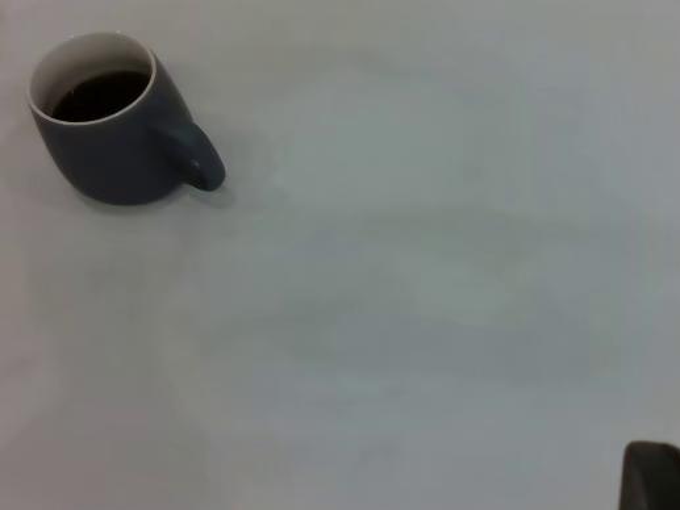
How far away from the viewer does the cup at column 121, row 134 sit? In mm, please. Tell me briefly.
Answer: In this image, the depth of the cup at column 121, row 134 is roughly 506 mm.
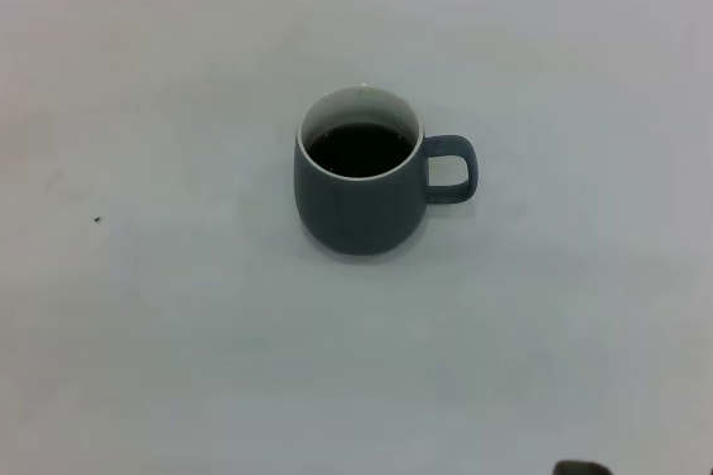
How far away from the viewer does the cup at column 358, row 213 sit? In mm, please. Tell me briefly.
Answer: In this image, the depth of the cup at column 358, row 213 is roughly 513 mm.
